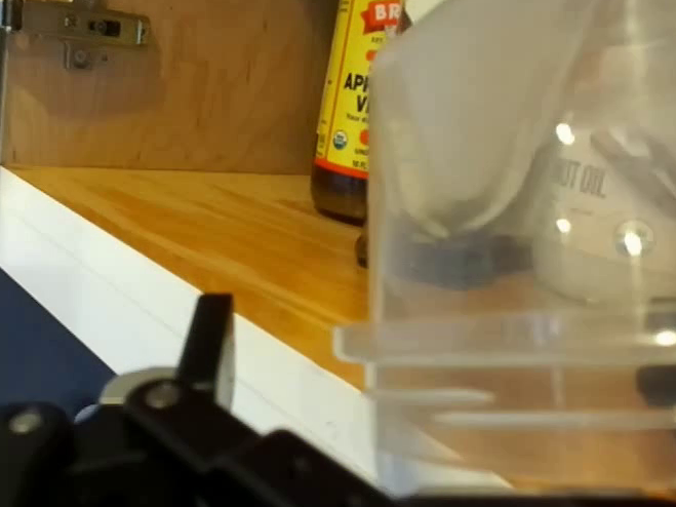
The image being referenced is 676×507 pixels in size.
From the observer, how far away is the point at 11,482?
9.3 centimetres

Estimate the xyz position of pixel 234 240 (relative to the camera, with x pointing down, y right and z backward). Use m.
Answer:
(-0.005, -0.043, -0.305)

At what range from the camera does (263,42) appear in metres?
0.457

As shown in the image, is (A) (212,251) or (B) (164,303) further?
(A) (212,251)

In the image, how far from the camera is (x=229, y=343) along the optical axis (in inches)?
5.52

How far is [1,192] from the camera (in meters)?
0.368

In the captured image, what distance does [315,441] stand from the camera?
0.650 feet

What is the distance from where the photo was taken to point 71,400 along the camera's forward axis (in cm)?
45.7

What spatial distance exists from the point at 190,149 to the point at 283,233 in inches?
5.50

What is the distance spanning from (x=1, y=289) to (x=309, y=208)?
0.176m

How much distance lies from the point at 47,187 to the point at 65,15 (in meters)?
0.087

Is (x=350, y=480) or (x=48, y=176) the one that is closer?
(x=350, y=480)

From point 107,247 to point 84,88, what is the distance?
140 millimetres

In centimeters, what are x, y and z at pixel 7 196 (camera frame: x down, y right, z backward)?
(-2.8, -16.3, -36.2)

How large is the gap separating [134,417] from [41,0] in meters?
0.302

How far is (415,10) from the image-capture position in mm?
274

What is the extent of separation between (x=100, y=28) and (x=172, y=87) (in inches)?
2.33

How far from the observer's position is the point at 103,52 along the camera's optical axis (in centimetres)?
38.9

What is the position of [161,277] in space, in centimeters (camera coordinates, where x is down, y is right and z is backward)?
(0.8, -6.1, -25.6)

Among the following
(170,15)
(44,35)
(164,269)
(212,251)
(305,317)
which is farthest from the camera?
(170,15)

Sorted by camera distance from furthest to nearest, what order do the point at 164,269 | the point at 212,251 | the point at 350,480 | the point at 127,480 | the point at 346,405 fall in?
1. the point at 212,251
2. the point at 164,269
3. the point at 346,405
4. the point at 127,480
5. the point at 350,480

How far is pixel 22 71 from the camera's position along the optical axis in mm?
362
